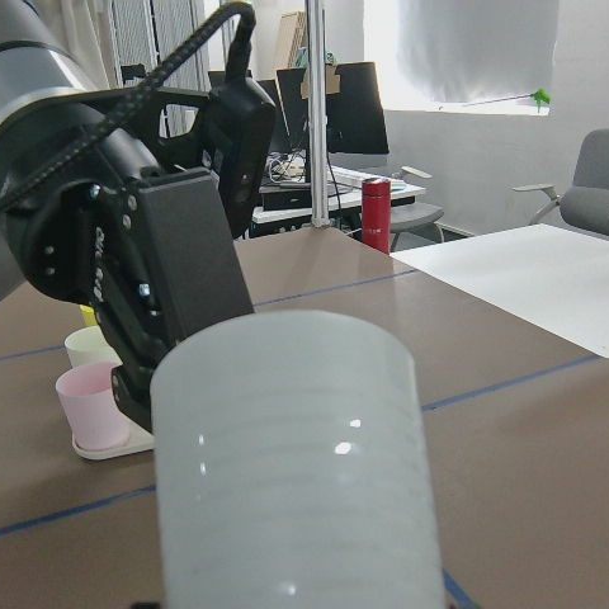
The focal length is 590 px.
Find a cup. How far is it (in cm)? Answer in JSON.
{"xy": [100, 428], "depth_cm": 63.5}
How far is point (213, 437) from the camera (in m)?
0.148
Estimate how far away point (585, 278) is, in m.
1.283
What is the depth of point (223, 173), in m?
0.315
